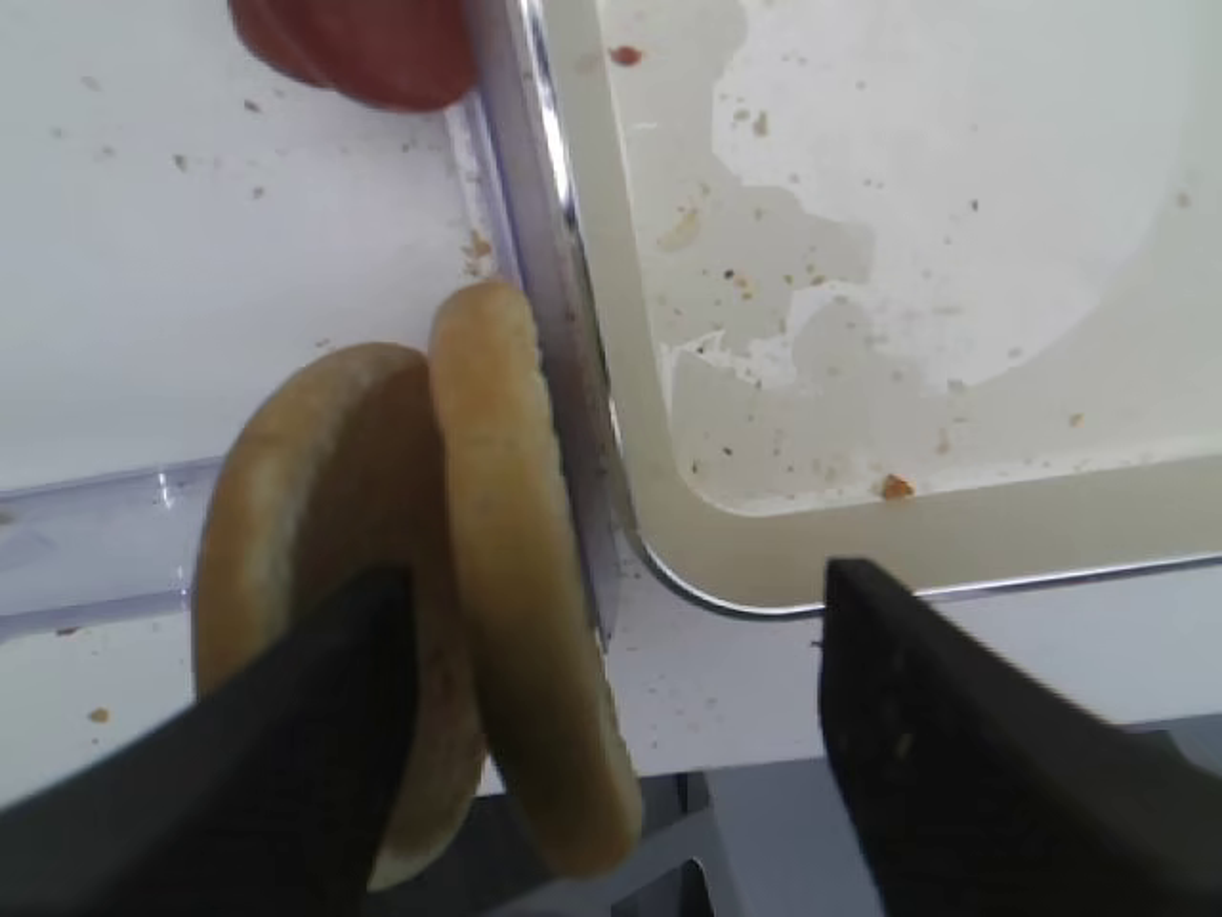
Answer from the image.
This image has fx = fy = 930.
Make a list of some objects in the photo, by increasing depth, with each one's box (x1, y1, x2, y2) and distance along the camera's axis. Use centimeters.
- red object: [229, 0, 475, 111]; 13.6 cm
- red object: [609, 46, 643, 67]; 17.3 cm
- white tray: [523, 0, 1222, 613]; 18.7 cm
- clear plastic strip: [0, 460, 220, 638]; 21.5 cm

